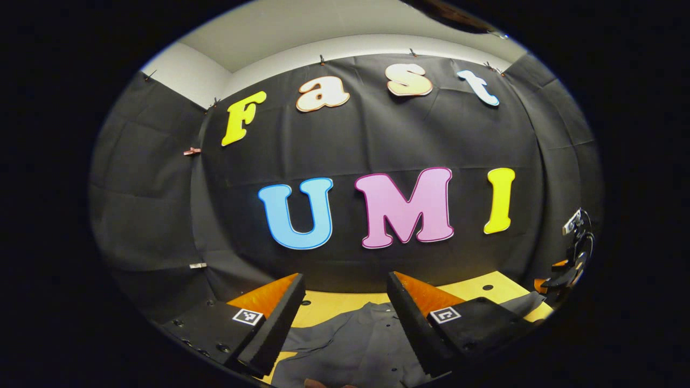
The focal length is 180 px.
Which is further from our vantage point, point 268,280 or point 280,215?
point 268,280

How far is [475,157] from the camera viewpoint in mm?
495

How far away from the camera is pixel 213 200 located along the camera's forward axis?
754 millimetres

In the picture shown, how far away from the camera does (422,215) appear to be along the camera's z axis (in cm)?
56.7

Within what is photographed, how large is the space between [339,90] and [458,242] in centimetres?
86.9

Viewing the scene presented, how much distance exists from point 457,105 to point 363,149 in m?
0.457

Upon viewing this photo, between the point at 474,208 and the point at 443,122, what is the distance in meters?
0.387

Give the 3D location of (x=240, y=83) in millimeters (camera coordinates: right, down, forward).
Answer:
(-694, -862, 743)

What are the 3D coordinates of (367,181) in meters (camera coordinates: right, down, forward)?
(0.082, -0.061, 0.602)

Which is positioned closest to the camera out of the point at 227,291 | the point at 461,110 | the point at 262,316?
the point at 262,316

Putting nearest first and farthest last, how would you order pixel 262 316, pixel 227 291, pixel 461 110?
pixel 262 316 < pixel 461 110 < pixel 227 291

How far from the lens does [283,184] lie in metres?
0.669

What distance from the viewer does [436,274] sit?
599 mm

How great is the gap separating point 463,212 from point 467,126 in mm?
377

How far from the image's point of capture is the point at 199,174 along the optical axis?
746 mm

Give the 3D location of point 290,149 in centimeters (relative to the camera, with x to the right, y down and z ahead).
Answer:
(-22.4, -22.2, 66.1)

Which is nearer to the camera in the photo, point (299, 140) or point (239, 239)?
point (299, 140)

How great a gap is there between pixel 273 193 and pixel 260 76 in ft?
2.771

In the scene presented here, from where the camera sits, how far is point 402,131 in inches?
22.12

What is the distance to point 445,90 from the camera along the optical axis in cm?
48.5

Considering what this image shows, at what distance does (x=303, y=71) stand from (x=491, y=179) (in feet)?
3.357

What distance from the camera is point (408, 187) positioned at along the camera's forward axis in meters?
0.573

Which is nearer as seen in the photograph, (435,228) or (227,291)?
(435,228)
